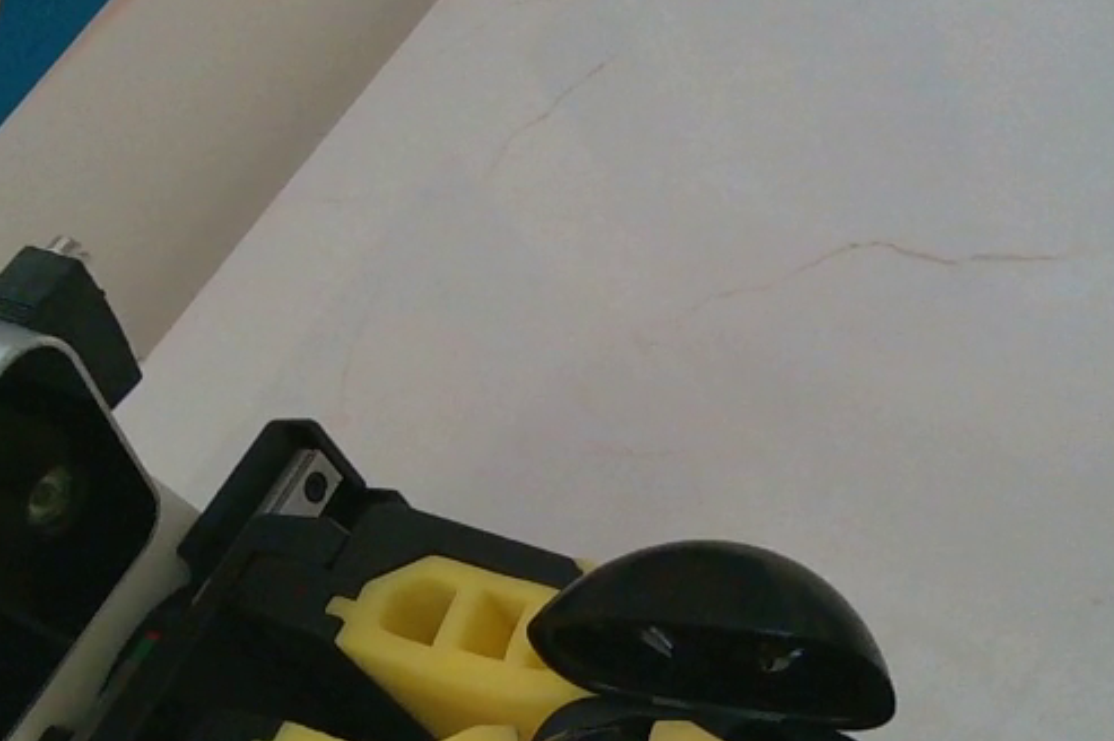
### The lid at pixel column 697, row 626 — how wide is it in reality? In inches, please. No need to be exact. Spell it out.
One inch.

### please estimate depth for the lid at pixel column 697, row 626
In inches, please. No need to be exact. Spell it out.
Four inches.

